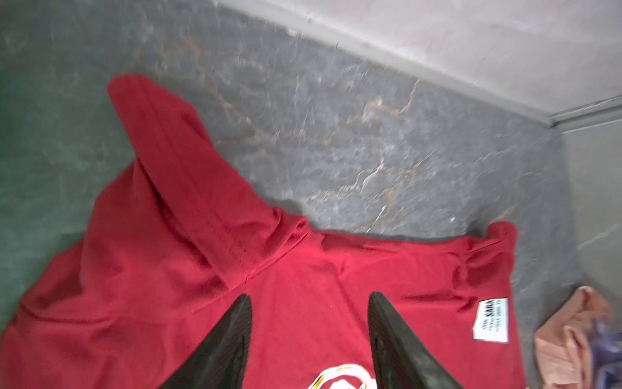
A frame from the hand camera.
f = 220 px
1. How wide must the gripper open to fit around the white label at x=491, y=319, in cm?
4 centimeters
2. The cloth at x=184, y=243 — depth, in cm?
14 centimeters
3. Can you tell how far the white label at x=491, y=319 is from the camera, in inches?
10 inches
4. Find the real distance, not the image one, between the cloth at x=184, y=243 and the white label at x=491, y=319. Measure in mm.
325 millimeters
